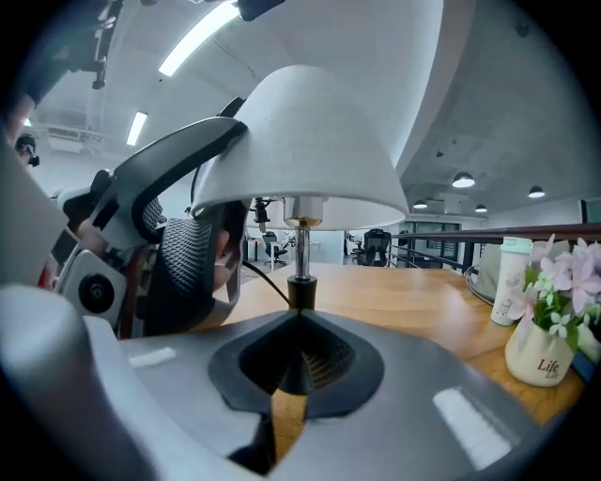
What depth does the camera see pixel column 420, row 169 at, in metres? ~3.65m
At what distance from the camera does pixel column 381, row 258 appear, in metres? ~2.53m
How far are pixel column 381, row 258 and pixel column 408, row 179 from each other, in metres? ~4.27m
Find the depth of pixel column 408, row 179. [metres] ~4.57m
